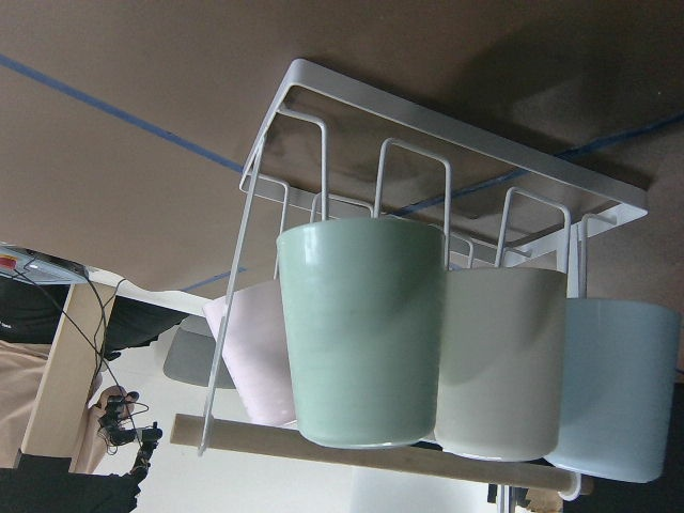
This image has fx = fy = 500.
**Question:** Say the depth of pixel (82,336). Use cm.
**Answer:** 120.0 centimetres.

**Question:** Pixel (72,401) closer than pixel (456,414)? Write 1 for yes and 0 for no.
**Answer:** 0

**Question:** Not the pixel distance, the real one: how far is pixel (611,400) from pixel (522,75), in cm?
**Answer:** 15.9 centimetres.

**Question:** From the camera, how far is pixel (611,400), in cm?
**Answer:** 23.7 centimetres.

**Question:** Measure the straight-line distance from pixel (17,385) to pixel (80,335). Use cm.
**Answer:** 44.2 centimetres.

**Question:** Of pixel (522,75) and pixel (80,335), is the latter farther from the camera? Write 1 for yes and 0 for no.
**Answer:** 1

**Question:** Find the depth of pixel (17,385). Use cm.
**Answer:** 144.5 centimetres.

